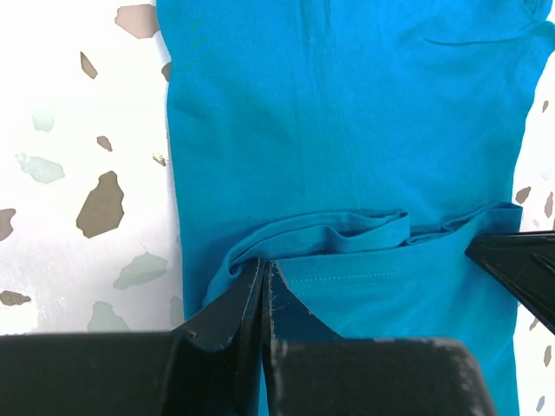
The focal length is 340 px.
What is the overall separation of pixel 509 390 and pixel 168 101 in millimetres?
296

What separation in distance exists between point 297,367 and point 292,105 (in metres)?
0.133

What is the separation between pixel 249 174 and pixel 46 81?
0.078 meters

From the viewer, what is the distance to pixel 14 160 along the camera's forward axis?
0.364 feet

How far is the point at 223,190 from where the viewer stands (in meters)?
0.142

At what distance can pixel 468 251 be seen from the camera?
208 millimetres

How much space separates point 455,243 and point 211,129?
15.7 cm

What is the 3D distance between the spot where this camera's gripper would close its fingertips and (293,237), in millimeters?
19

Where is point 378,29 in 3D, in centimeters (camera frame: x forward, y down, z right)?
(16.4, -8.9, 4.7)

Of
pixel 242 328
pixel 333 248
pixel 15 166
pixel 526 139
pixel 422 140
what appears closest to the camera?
pixel 242 328

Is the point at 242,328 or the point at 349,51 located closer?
the point at 242,328

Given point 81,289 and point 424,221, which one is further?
point 424,221

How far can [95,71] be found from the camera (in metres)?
0.118

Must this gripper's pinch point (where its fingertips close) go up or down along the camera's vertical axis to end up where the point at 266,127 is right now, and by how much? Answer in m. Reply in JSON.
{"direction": "up", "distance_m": 0.060}

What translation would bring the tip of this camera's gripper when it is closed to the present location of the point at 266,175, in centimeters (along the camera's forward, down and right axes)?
(0.1, -4.0, 0.1)

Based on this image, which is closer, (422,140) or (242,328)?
(242,328)

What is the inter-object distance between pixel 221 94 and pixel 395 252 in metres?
0.118

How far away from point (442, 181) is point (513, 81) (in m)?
0.086

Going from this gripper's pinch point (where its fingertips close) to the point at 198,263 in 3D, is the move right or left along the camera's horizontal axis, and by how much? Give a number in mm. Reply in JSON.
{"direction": "left", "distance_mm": 27}

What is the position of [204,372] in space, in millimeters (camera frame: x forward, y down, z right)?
(45, 21, -10)

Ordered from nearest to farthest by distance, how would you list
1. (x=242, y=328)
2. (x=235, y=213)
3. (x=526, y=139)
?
(x=242, y=328) → (x=235, y=213) → (x=526, y=139)

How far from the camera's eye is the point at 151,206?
13.2 cm

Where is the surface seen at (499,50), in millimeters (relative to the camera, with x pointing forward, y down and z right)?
(204, -98, 133)

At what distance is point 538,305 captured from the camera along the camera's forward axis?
0.180m

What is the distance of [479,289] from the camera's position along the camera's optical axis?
22.0 centimetres

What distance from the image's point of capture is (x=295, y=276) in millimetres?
158

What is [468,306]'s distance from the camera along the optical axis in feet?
0.713
